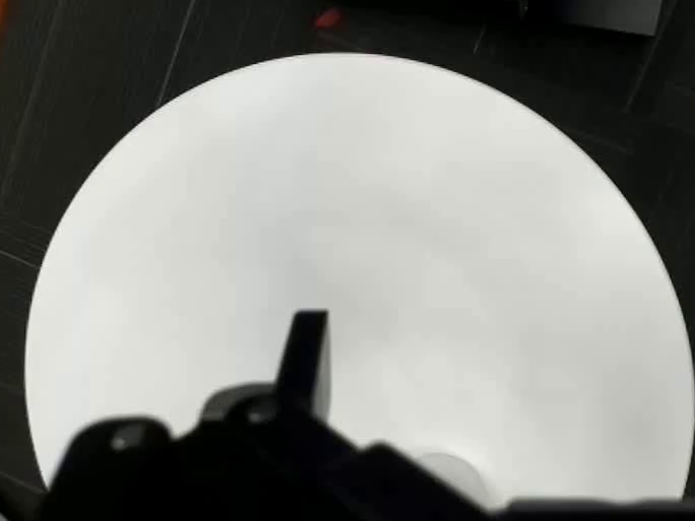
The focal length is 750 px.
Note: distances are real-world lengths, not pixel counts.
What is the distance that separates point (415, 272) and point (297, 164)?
0.14m

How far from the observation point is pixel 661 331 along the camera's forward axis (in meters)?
0.61

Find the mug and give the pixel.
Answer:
[456, 472]

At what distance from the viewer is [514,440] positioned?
0.64 meters

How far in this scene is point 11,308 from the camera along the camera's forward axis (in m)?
1.55

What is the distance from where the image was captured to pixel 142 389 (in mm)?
691

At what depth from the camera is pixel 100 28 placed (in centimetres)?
145.7

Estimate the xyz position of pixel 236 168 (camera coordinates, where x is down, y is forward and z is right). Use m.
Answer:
(-0.080, 0.654, -0.096)

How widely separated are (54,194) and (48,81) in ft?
0.72

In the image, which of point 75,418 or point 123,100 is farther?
point 123,100

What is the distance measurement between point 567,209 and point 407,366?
19.1 centimetres

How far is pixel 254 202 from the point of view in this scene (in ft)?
2.15

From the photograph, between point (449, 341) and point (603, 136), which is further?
point (603, 136)

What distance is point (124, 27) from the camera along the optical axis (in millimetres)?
1448

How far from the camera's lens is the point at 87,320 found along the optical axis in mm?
691

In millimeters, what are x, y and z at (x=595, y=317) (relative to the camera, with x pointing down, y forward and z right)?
(48, 616, 209)

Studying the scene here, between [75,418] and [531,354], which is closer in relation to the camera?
[531,354]

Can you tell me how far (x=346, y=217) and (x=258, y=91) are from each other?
0.13 meters
